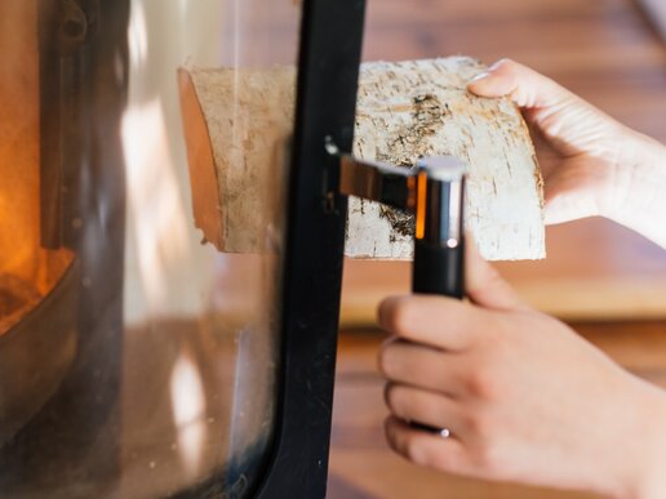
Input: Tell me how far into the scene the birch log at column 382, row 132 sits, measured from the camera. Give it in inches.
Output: 50.6 in or so.
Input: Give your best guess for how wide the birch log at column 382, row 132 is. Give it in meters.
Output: I'd estimate 0.128 m.
